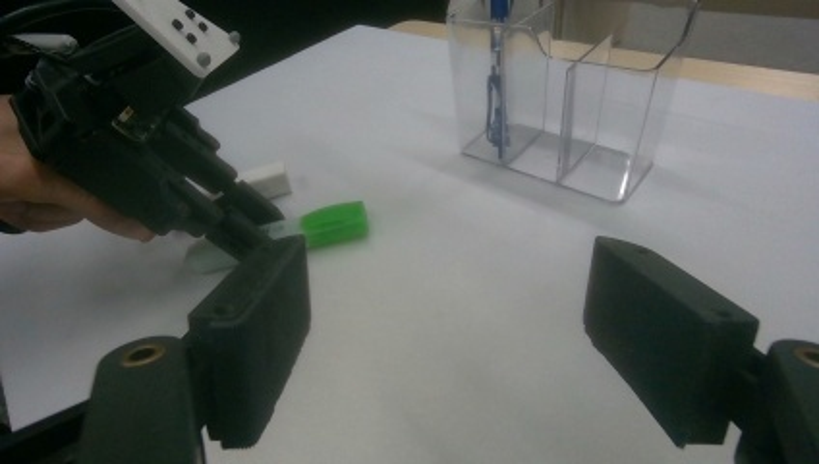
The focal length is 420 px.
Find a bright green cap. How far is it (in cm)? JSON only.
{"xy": [337, 225], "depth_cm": 27.3}
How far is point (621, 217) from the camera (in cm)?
25.4
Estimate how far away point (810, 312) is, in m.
0.192
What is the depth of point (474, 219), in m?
0.272
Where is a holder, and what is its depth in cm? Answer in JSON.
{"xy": [564, 70], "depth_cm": 23.0}
